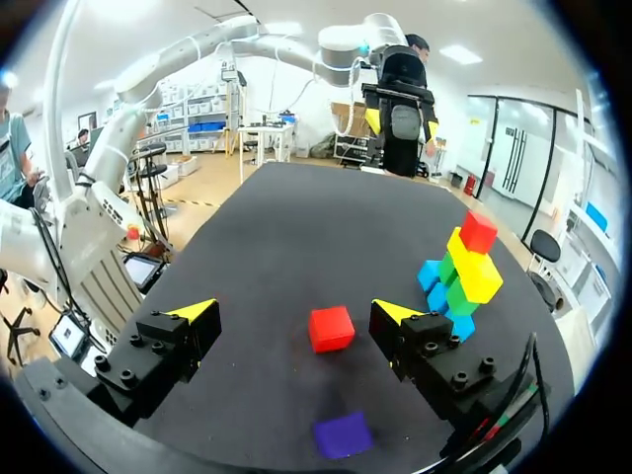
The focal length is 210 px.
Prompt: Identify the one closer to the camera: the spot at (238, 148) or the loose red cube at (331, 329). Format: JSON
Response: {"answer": "loose red cube at (331, 329)"}

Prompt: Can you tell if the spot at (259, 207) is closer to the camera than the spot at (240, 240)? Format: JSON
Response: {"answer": false}

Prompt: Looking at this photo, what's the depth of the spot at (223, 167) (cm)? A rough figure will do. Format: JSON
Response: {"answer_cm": 317}

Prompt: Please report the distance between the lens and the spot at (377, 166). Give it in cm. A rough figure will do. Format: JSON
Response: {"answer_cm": 252}

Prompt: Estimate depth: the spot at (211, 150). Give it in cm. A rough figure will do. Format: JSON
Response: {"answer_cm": 411}

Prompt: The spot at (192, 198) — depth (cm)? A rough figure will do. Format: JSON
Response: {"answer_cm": 214}

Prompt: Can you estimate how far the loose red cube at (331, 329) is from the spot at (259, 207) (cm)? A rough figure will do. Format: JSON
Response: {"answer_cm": 28}

